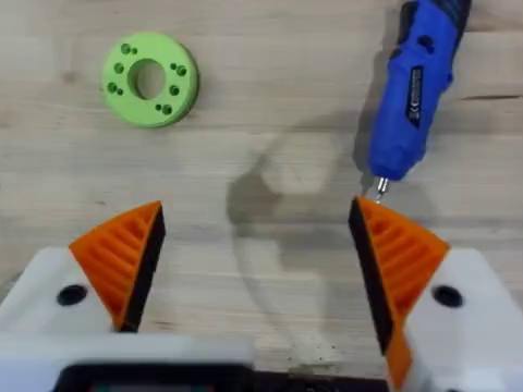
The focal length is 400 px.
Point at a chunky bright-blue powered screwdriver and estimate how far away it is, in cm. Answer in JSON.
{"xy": [433, 17], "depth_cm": 32.6}
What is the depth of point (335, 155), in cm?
38.1
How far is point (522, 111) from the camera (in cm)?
36.0
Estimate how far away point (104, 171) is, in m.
0.408
